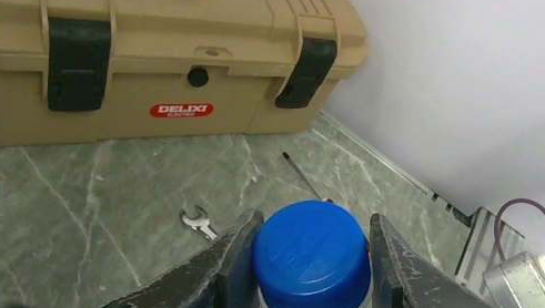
Find out if the blue cap at pixel column 311, row 260 is farther than 8.4cm from the camera
Answer:
yep
Find out if point column 271, row 101 is farther than 30cm from the camera
Answer:
yep
Find out if the small wrench at pixel column 200, row 221 is farther than 30cm from the camera
Answer:
yep
Find out if the tan toolbox at pixel column 148, row 20 is farther than 72cm from the camera
Answer:
nope
Find out if point column 44, row 3 is farther than 100cm from the camera
Answer:
nope
Find out if point column 111, row 257 is farther than 40cm from the camera
Answer:
yep
